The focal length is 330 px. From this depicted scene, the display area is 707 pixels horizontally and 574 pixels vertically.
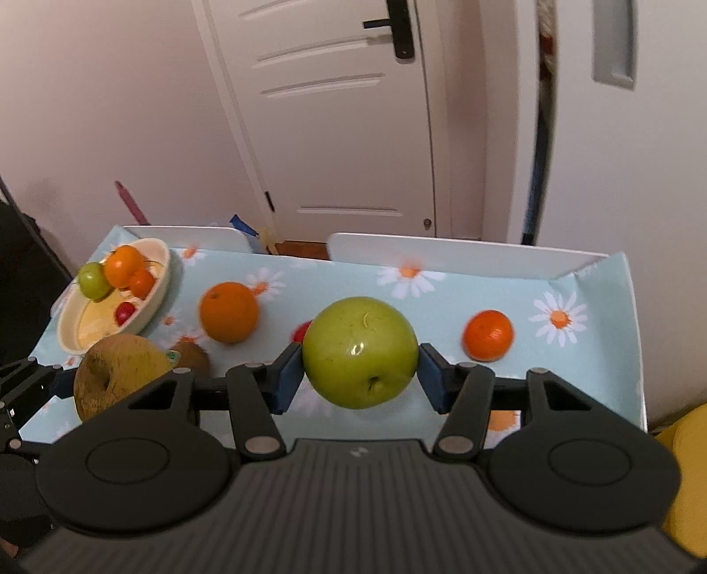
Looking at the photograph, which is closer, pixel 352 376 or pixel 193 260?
pixel 352 376

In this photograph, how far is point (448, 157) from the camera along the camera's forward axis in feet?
3.633

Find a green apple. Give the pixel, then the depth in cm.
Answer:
(360, 350), 11.9 cm

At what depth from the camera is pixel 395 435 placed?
0.207 metres

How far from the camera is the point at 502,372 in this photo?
223mm

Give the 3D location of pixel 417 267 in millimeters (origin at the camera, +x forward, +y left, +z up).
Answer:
(311, -58, 3)

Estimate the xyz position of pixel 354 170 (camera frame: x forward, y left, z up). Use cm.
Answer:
(127.2, 0.8, 39.9)

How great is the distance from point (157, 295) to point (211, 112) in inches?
44.22

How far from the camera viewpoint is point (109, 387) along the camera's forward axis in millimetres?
133

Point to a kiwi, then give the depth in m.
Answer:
(191, 355), 0.244 m

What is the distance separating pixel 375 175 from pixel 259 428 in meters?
1.264

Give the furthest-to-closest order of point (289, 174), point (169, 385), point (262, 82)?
point (289, 174) > point (262, 82) > point (169, 385)

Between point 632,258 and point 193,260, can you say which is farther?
point 193,260

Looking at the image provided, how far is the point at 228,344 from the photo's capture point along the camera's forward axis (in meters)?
0.288

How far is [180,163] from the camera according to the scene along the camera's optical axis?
1059 mm

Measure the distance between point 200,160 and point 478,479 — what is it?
135.8cm

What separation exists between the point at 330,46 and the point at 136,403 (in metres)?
1.176

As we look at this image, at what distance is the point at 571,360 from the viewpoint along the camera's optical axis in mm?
213

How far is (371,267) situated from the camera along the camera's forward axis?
0.326 m
